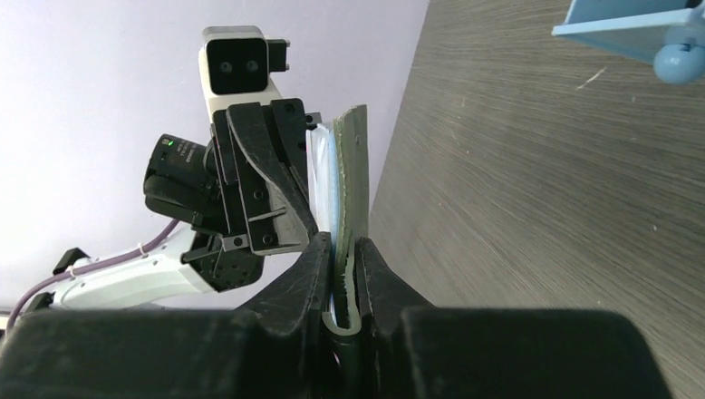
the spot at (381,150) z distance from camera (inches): 30.3
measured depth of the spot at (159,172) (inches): 12.7
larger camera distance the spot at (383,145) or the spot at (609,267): spot at (383,145)
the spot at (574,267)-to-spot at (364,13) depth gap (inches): 17.1
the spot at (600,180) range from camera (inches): 9.5
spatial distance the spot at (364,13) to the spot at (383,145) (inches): 9.5
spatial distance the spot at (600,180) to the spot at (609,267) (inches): 2.1
